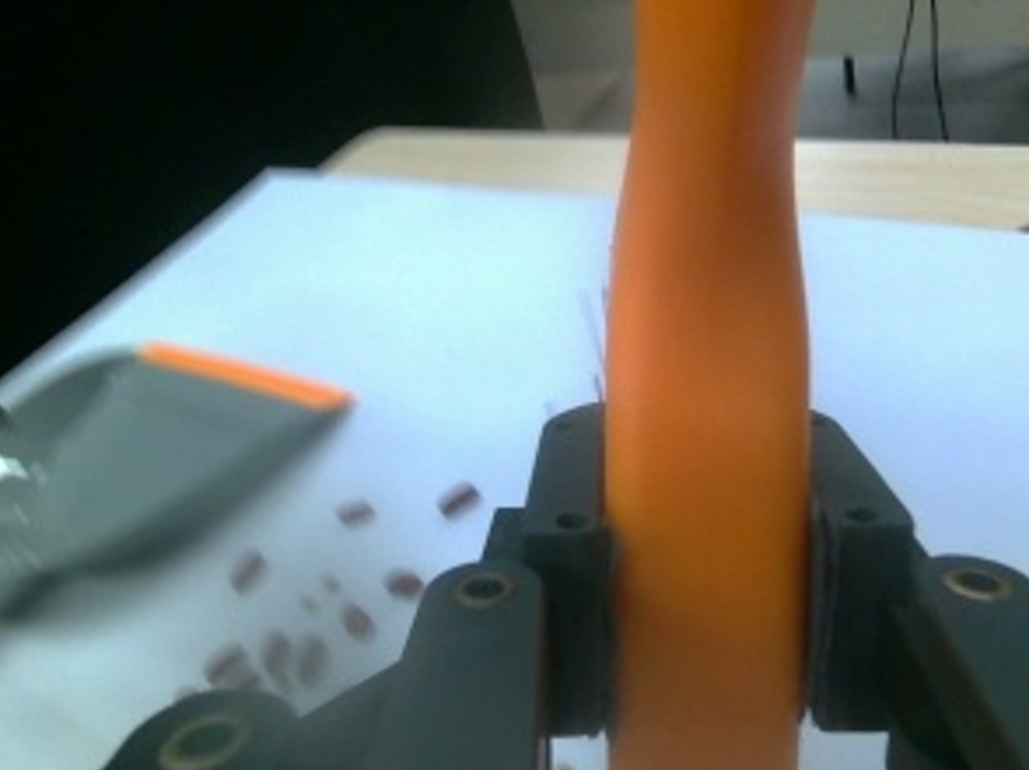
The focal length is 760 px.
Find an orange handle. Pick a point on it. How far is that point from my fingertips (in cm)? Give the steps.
Where the fingertips would meet: at (675, 463), depth ≈ 11.2 cm
Orange handle: at (705, 355), depth ≈ 8.1 cm
Forward = object depth − fingertip depth = 8.1 − 11.2 = -3.1 cm
Right of the fingertips ≈ 0.1 cm
Down from the fingertips ≈ -1.3 cm
Total distance = √(forward² + right² + down²) = √((-3.1)² + 0.1² + (-1.3)²) = 3.4 cm
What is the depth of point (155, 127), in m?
1.05
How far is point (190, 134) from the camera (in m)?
1.09
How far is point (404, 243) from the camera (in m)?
0.46
